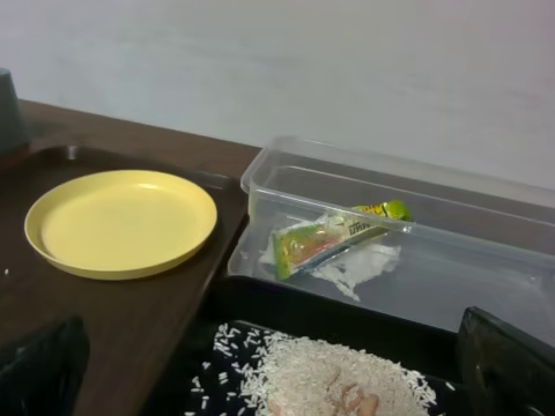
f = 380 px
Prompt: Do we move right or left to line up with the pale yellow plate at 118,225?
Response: Looks like left.

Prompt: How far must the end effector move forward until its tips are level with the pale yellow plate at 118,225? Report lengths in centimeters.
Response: That'd be 27.6 cm.

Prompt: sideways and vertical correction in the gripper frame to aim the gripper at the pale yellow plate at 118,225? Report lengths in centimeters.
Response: Move the gripper 15.5 cm to the left and 11.0 cm down.

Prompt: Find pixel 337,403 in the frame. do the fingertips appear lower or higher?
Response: The fingertips are higher in the frame.

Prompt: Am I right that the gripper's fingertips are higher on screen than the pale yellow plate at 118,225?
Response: No.

